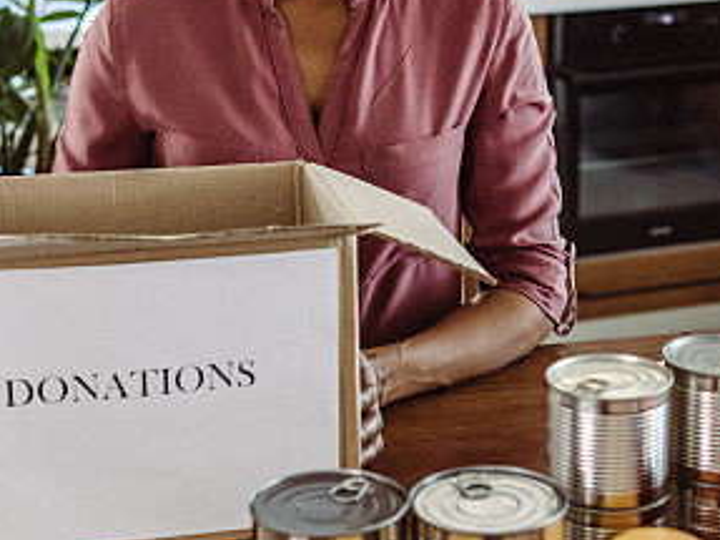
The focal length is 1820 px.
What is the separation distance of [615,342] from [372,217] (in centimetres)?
63

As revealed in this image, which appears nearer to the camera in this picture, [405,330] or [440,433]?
[440,433]

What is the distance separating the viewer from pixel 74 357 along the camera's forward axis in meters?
1.31

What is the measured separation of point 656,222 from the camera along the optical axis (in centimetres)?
457

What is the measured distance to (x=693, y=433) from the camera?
1.32m

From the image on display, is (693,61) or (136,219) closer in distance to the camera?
(136,219)

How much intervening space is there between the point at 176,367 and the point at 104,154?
797 millimetres

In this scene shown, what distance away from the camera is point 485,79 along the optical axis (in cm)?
216

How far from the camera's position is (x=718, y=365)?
1.33m

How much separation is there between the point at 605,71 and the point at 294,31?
230 centimetres

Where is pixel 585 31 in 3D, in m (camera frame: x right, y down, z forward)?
(0.54, -0.57, 4.31)

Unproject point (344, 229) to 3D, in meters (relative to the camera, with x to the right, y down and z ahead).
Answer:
(-0.01, -0.03, 1.31)

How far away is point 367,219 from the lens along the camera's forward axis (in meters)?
1.34

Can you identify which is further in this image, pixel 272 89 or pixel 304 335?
pixel 272 89

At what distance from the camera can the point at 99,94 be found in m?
2.09

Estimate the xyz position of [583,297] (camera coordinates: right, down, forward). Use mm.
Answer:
(562, 70, 4566)

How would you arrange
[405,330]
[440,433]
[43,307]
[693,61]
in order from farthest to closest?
[693,61] > [405,330] > [440,433] > [43,307]

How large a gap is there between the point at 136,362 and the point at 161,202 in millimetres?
218

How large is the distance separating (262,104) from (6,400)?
2.84 ft

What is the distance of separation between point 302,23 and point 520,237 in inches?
14.6

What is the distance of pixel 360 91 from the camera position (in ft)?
6.93

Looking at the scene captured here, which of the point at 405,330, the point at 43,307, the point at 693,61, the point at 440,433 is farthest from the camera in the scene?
the point at 693,61

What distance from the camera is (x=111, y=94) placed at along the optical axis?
209 centimetres
